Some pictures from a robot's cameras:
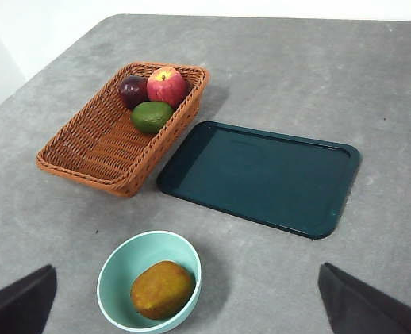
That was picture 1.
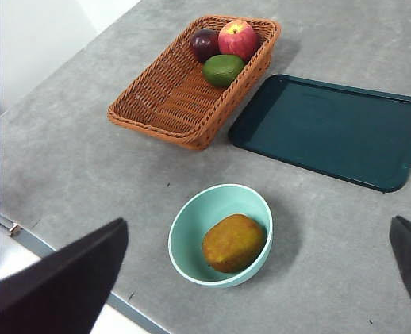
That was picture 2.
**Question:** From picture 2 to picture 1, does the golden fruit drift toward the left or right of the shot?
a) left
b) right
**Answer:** a) left

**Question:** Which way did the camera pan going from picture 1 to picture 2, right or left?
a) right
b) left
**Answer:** b) left

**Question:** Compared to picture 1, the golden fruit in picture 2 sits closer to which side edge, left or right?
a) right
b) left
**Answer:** a) right

